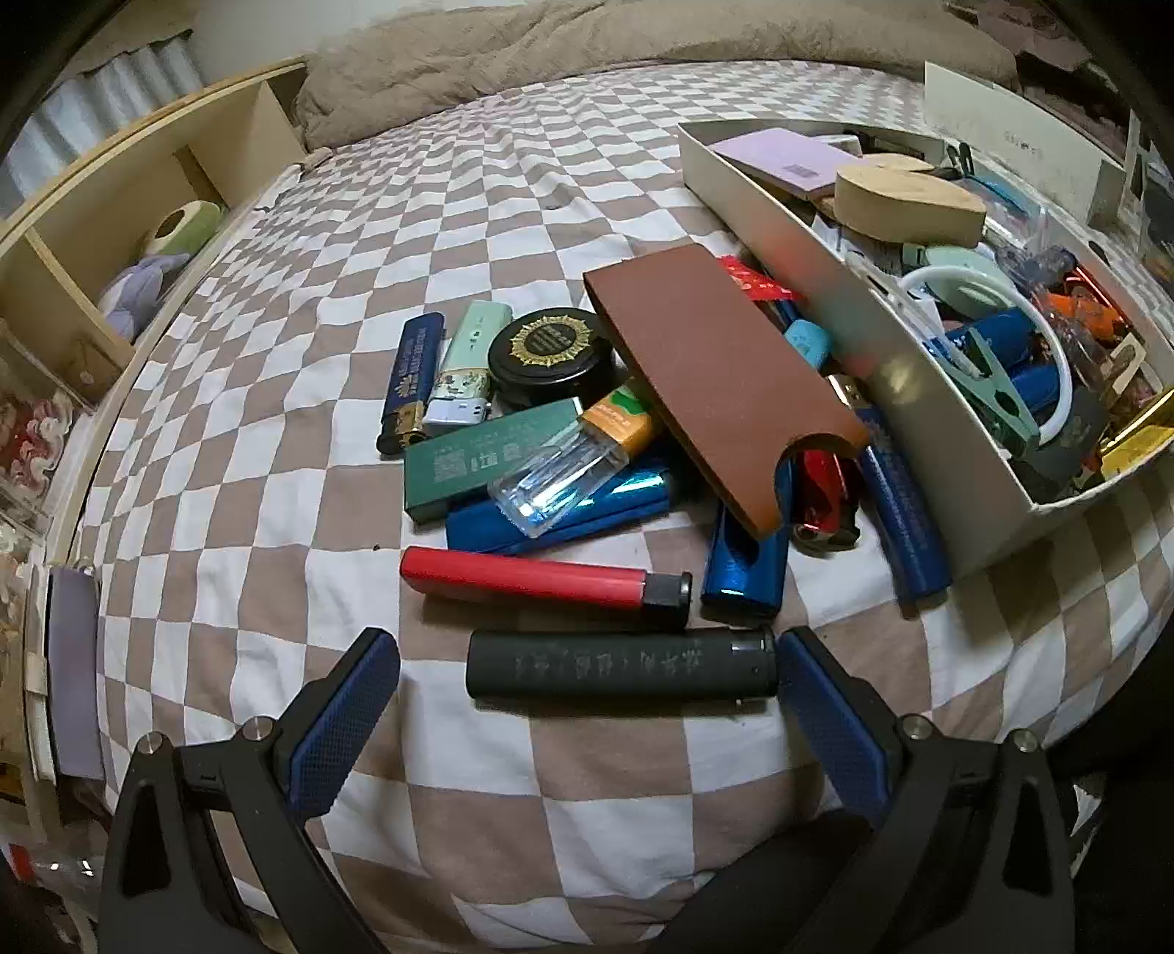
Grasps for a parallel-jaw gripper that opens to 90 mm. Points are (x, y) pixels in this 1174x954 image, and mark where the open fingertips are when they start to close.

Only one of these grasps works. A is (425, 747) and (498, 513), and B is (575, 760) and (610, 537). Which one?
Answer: B

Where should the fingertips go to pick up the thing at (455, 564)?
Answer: [[571, 749], [603, 546]]

